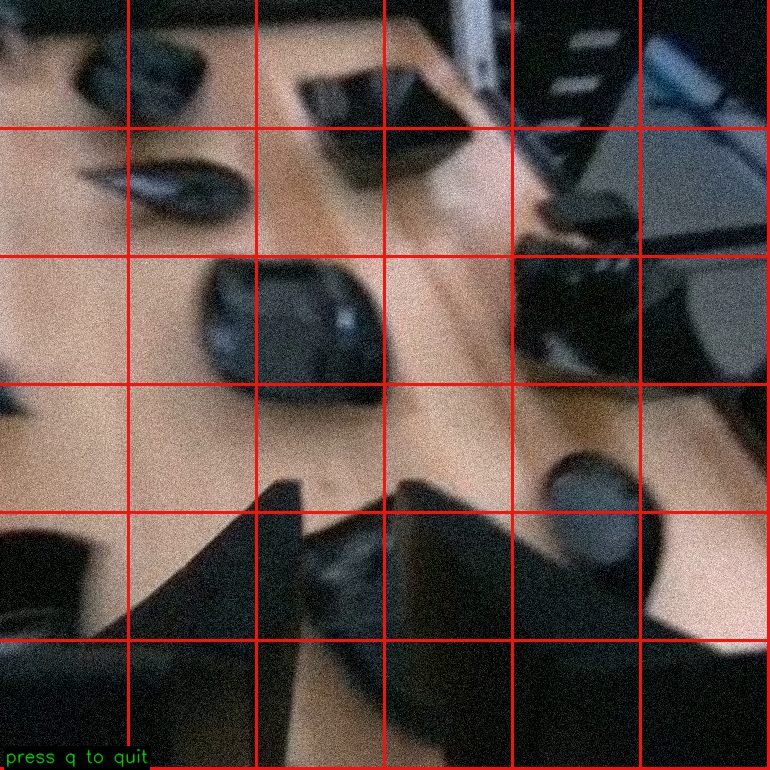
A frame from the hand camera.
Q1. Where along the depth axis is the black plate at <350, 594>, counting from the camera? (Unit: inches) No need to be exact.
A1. 10 inches.

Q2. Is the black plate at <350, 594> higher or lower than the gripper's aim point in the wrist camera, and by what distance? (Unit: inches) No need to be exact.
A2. 4 inches down.

